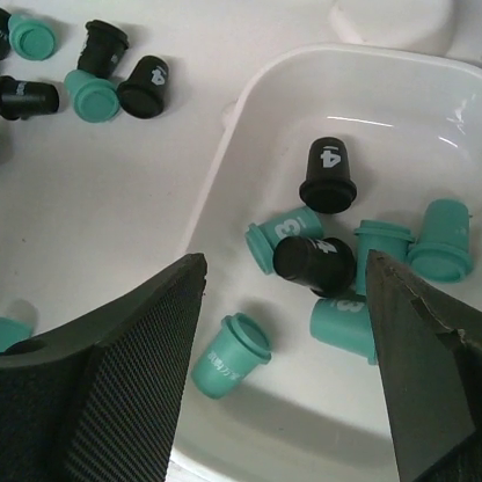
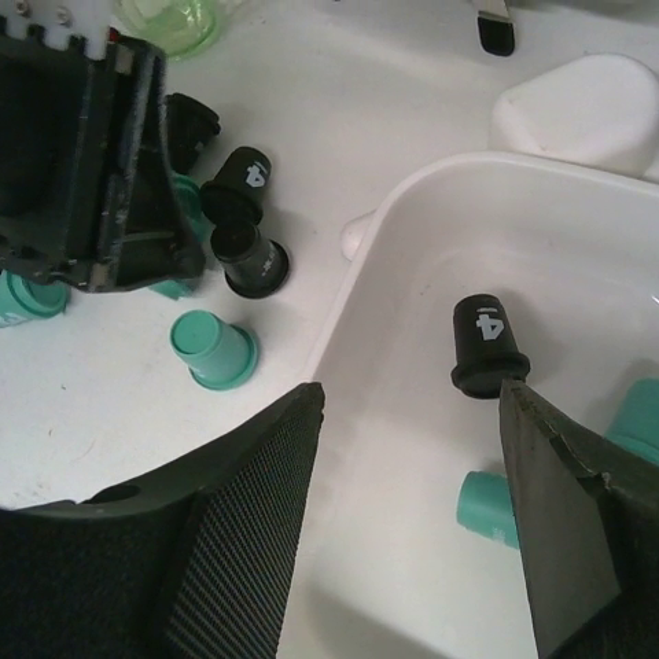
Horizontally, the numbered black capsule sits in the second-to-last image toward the right.
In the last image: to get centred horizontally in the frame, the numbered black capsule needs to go left.
